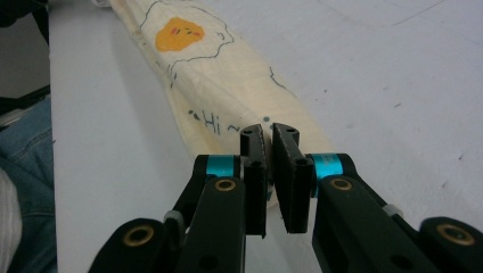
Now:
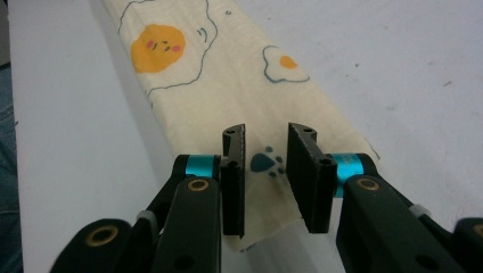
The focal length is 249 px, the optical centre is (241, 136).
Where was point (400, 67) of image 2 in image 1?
[360, 92]
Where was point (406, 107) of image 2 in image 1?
[362, 125]
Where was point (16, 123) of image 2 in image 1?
[54, 141]
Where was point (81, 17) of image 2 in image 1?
[106, 54]
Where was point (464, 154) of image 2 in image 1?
[405, 162]
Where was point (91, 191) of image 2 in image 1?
[110, 195]
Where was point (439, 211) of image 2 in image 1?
hidden
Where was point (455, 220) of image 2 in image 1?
hidden
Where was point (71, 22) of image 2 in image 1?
[98, 58]
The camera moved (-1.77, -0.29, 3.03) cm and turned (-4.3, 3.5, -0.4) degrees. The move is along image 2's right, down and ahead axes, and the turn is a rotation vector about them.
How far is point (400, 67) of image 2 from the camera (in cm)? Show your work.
In image 1: (360, 92)
Lens distortion: small
With the camera's turn undone = (360, 92) rotated by (4.3, -3.5, 0.4) degrees = (344, 75)
Shift in x = 344 - 400 = -56 px
Pixels from centre = 344 - 241 = 103 px
Depth = (focal length * move right - pixels from centre * move ahead) / shift = (249 * (-1.77) - 103 * 3.03) / (-56) = (-440.73 - 312.09) / (-56) = -752.82 / (-56) = 13.4 cm
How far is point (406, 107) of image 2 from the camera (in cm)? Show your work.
In image 1: (362, 125)
Lens distortion: small
With the camera's turn undone = (362, 125) rotated by (4.3, -3.5, 0.4) degrees = (344, 108)
Shift in x = 344 - 406 = -62 px
Pixels from centre = 344 - 241 = 103 px
Depth = (focal length * move right - pixels from centre * move ahead) / shift = (249 * (-1.77) - 103 * 3.03) / (-62) = (-440.73 - 312.09) / (-62) = -752.82 / (-62) = 12.1 cm
